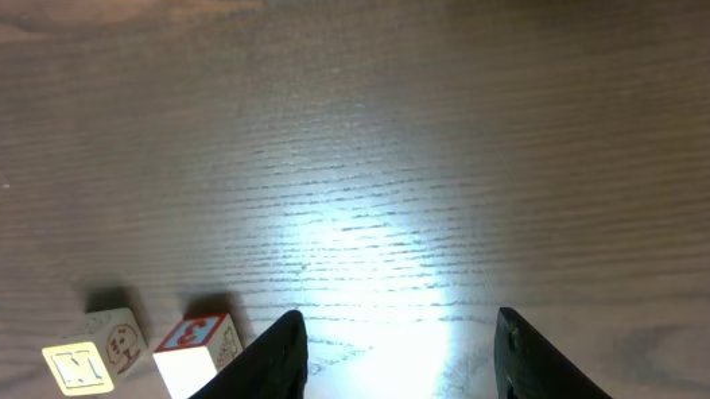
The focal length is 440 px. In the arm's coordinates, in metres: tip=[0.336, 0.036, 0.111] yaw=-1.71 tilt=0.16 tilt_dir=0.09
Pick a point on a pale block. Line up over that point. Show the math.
Pale block: pixel (99, 349)
Going straight down, the gripper lands at: (404, 190)
Offset right in the picture ≈ -0.153 m
Offset up in the picture ≈ -0.079 m
Picture right, in the arm's axes = (cos(yaw), sin(yaw)) = (cos(-1.71), sin(-1.71)) = (-0.139, -0.990)
Picture up, in the arm's axes = (-sin(yaw), cos(yaw)) = (0.990, -0.139)
Move = offset right × picture right + offset up × picture up = -0.153 × (-0.139, -0.990) + (-0.079) × (0.990, -0.139) = (-0.057, 0.162) m
Goal = tip + move = (0.336, 0.036) + (-0.057, 0.162) = (0.279, 0.198) m
Length of the move = √((-0.057)² + 0.162²) = 0.172 m
Lined up to begin with (within 0.02 m)? 0.172 ≥ 0.02, so no
